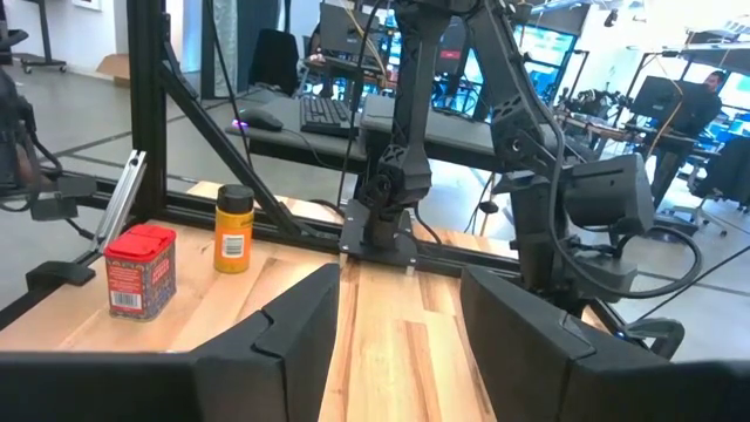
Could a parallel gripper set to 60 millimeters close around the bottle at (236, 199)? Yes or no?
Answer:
Yes
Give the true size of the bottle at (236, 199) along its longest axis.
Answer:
116 millimeters
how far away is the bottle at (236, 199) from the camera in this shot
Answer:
471 millimeters
